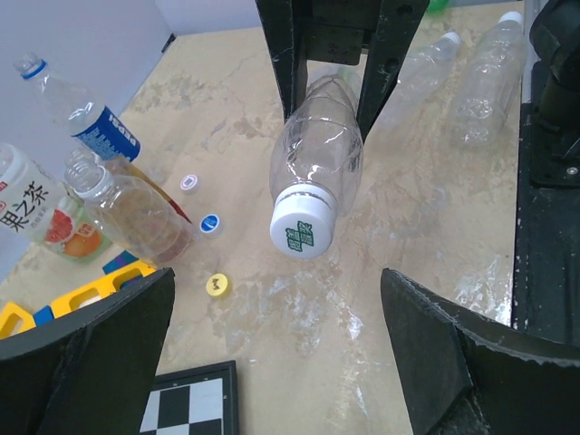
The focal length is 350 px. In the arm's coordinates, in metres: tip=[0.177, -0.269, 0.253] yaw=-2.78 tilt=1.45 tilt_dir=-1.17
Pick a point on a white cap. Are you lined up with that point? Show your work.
White cap: at (304, 213)
Where the gripper would land, going straight down: (363, 380)
Error right in the picture ≈ 0.015 m, ignoring height (the point only appears left of the landing spot because of the viewpoint)
Error up in the picture ≈ 0.026 m
Picture right, in the arm's axes = (cos(yaw), sin(yaw)) = (cos(-2.78), sin(-2.78)) = (-0.935, -0.354)
Picture up, in the arm's axes = (-sin(yaw), cos(yaw)) = (0.354, -0.935)
Move = error right × picture right + error up × picture up = 0.015 × (-0.935, -0.354) + 0.026 × (0.354, -0.935) = (-0.005, -0.030) m
Target = tip + move = (0.177, -0.269) + (-0.005, -0.030) = (0.172, -0.299) m
Distance to move = √((-0.005)² + (-0.030)²) = 0.030 m
Lined up (within 0.02 m)? 0.030 ≥ 0.02, so no
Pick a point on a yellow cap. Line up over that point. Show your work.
Yellow cap: at (218, 287)
Where the gripper would land, going straight down: (363, 380)
Error right in the picture ≈ -0.158 m
Error up in the picture ≈ 0.111 m
Picture right, in the arm's axes = (cos(yaw), sin(yaw)) = (cos(-2.78), sin(-2.78)) = (-0.935, -0.354)
Picture up, in the arm's axes = (-sin(yaw), cos(yaw)) = (0.354, -0.935)
Move = error right × picture right + error up × picture up = -0.158 × (-0.935, -0.354) + 0.111 × (0.354, -0.935) = (0.187, -0.048) m
Target = tip + move = (0.177, -0.269) + (0.187, -0.048) = (0.364, -0.317) m
Distance to move = √(0.187² + (-0.048)²) = 0.193 m
Already lined up (within 0.02 m)? 0.193 ≥ 0.02, so no
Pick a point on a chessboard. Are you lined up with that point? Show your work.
Chessboard: at (192, 402)
Where the gripper would land, going straight down: (363, 380)
Error right in the picture ≈ -0.169 m
Error up in the picture ≈ -0.014 m
Picture right, in the arm's axes = (cos(yaw), sin(yaw)) = (cos(-2.78), sin(-2.78)) = (-0.935, -0.354)
Picture up, in the arm's axes = (-sin(yaw), cos(yaw)) = (0.354, -0.935)
Move = error right × picture right + error up × picture up = -0.169 × (-0.935, -0.354) + (-0.014) × (0.354, -0.935) = (0.153, 0.073) m
Target = tip + move = (0.177, -0.269) + (0.153, 0.073) = (0.330, -0.196) m
Distance to move = √(0.153² + 0.073²) = 0.170 m
Lined up (within 0.02 m)? 0.170 ≥ 0.02, so no
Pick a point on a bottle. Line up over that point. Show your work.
Bottle: at (492, 74)
Where the gripper would land, going straight down: (363, 380)
Error right in the picture ≈ 0.201 m
Error up in the picture ≈ 0.314 m
Picture right, in the arm's axes = (cos(yaw), sin(yaw)) = (cos(-2.78), sin(-2.78)) = (-0.935, -0.354)
Picture up, in the arm's axes = (-sin(yaw), cos(yaw)) = (0.354, -0.935)
Move = error right × picture right + error up × picture up = 0.201 × (-0.935, -0.354) + 0.314 × (0.354, -0.935) = (-0.077, -0.365) m
Target = tip + move = (0.177, -0.269) + (-0.077, -0.365) = (0.100, -0.634) m
Distance to move = √((-0.077)² + (-0.365)²) = 0.373 m
Already lined up (within 0.02 m)? 0.373 ≥ 0.02, so no
